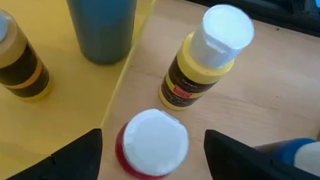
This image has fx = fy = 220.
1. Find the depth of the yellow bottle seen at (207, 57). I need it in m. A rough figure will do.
about 0.12 m
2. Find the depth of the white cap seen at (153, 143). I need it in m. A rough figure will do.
about 0.09 m
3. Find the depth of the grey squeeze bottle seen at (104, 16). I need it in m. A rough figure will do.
about 0.14 m
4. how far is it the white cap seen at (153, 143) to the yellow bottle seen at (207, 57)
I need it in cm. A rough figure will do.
about 6 cm
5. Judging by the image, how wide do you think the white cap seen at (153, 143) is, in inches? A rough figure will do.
about 1 in
